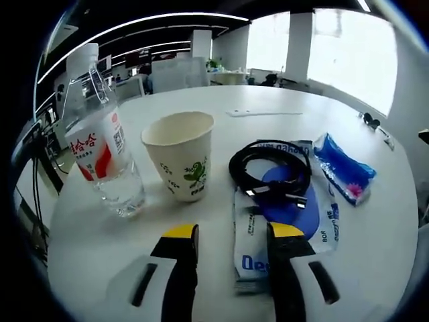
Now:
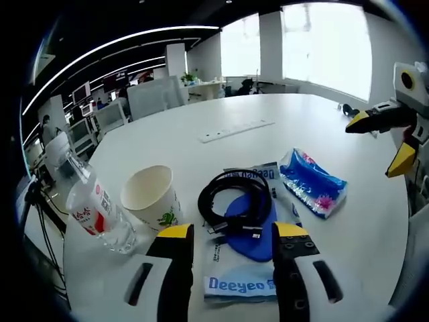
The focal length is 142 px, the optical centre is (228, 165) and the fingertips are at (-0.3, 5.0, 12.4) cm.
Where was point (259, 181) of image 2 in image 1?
[295, 155]
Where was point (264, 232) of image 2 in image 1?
[308, 203]
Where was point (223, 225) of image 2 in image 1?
[264, 189]
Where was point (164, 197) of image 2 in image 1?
[201, 141]
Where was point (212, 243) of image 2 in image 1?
[246, 212]
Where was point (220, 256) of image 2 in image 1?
[255, 229]
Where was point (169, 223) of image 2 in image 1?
[195, 180]
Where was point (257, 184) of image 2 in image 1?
[293, 157]
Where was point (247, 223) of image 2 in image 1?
[290, 191]
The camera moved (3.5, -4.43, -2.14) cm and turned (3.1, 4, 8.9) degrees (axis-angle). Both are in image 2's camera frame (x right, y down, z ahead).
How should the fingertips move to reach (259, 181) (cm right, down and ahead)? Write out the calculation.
Same point in image 1: (295, 155)
Lens distortion: small
Corrected for the turn = (295, 155) rotated by (-3.1, -4, -8.9) degrees = (281, 154)
Disparity in y = 154 - 181 = -27 px
Pixels from centre = 154 - 165 = -11 px
Depth = (focal length * move down - pixels from centre * move ahead) / disparity = (142 * (-4.43) - (-11) * (-2.14)) / (-27) = (-629.06 - 23.54) / (-27) = -652.6 / (-27) = 24.2 cm
Right of the camera = (x - centre x) * depth / focal length = (259 - 228) * 24.2 / 142 = 5.3 cm
Down from the camera = (y - centre y) * depth / focal length = (181 - 165) * 24.2 / 142 = 2.7 cm
From the fingertips = (right, down, depth) - fingertips = (5.3, 2.7, 24.2) - (-0.3, 5.0, 12.4) = (5.6, -2.3, 11.8) cm
Is that point where the fingertips would close? no
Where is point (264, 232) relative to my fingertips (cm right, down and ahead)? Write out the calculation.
Same point in image 1: (308, 203)
Lens distortion: too large to triangulate
Estimated depth: about 16.3 cm
Right of the camera: about 4.6 cm
Down from the camera: about 8.6 cm
From the fingertips = (right, down, depth) - fingertips = (4.6, 8.6, 16.3) - (-0.3, 5.0, 12.4) = (4.9, 3.6, 3.9) cm
Is that point where the fingertips would close? no
